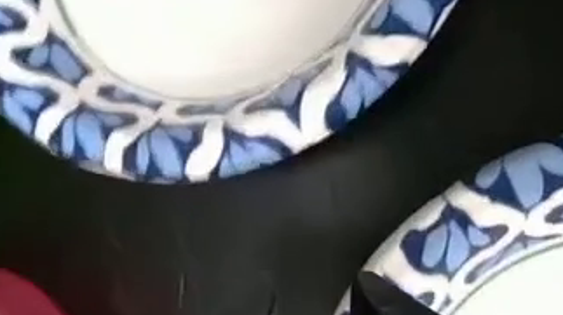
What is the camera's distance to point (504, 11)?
0.623 ft

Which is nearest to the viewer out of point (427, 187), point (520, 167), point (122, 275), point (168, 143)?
point (520, 167)

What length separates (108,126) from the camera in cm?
17.5

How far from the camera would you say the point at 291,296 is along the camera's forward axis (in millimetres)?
202

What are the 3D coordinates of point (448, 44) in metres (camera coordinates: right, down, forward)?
(0.055, -0.037, 0.194)

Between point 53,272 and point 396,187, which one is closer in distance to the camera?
point 396,187

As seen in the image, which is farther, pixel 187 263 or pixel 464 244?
pixel 187 263

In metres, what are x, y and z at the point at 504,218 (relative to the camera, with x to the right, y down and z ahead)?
(0.055, 0.015, 0.140)

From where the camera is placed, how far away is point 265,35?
202 millimetres

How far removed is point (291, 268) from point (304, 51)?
0.250 ft

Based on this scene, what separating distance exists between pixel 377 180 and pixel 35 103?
0.11 m

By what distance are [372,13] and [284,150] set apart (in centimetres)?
4.8

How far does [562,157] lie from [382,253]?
0.163ft

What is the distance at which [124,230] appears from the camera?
8.61 inches

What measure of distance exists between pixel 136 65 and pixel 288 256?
3.50 inches

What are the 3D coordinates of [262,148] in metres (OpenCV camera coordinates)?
(-0.005, -0.002, 0.160)

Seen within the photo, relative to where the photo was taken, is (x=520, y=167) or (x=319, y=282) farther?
(x=319, y=282)

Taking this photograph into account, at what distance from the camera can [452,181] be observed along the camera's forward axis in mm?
191

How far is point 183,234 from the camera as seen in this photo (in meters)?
0.21

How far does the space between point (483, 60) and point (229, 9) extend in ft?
0.29

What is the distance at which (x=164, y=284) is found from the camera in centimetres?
21.4

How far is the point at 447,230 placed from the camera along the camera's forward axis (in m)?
0.14

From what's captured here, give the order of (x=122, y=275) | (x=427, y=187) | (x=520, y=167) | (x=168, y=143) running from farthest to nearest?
(x=122, y=275), (x=427, y=187), (x=168, y=143), (x=520, y=167)
